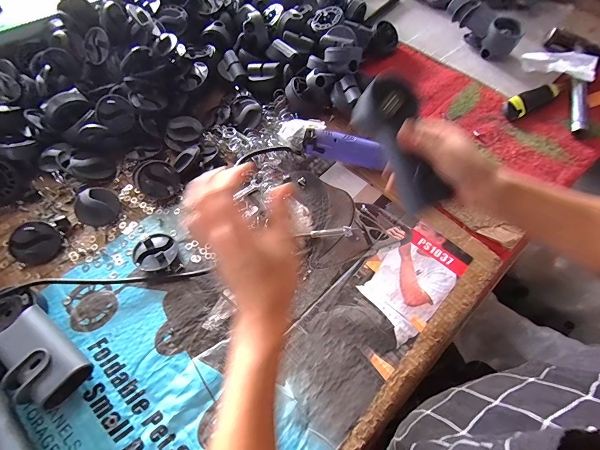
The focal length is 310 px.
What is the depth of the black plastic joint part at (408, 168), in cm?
37.0
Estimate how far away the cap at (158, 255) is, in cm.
42.0
